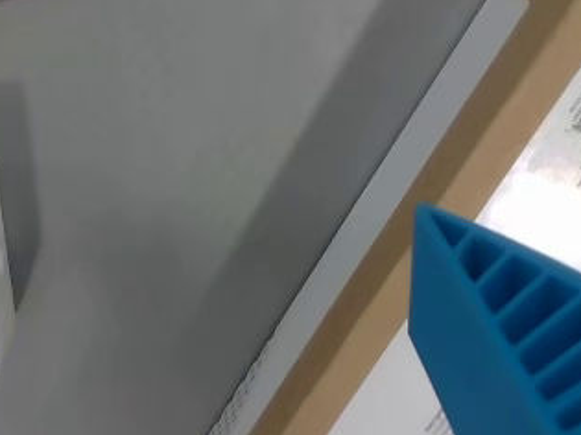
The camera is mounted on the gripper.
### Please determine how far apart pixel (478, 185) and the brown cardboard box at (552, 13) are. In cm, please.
Best guess: 5.4 centimetres.

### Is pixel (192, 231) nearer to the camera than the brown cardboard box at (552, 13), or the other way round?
The brown cardboard box at (552, 13), by the look of it.

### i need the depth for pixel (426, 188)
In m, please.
It's about 0.358 metres away.

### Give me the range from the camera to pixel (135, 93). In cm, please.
The camera is 38.2 centimetres from pixel (135, 93).

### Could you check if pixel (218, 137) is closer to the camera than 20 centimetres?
No.

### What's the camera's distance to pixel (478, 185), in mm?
It's roughly 344 millimetres from the lens.

